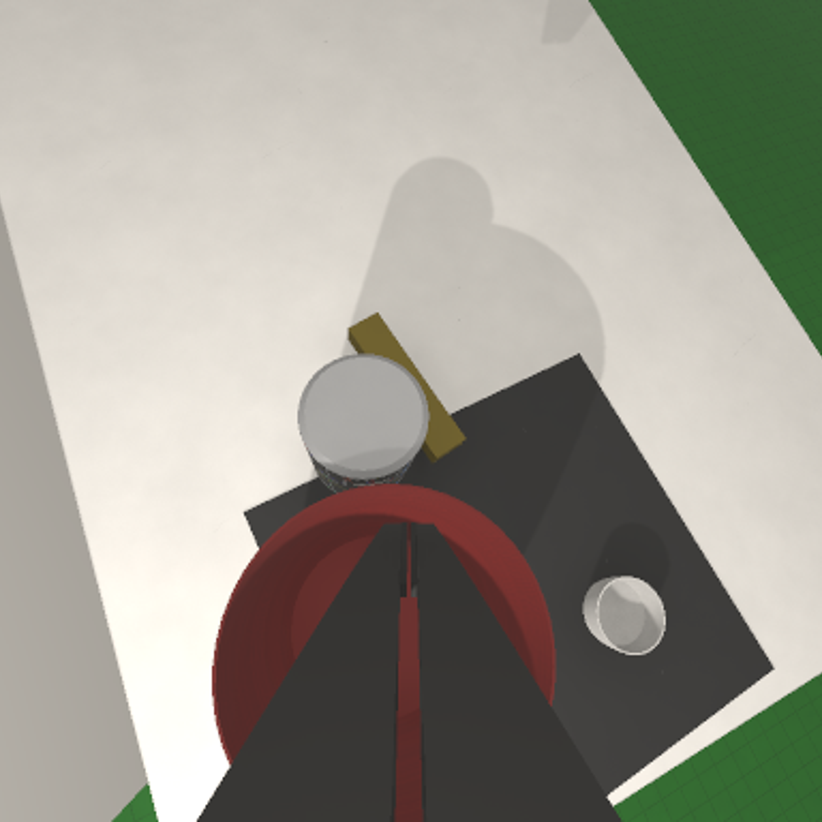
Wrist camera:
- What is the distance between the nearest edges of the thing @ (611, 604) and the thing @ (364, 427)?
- around 162 mm
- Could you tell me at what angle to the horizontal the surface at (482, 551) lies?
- around 83°
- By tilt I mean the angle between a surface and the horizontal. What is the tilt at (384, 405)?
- around 0°
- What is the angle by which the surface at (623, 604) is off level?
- around 0°
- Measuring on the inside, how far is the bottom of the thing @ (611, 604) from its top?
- around 21 mm
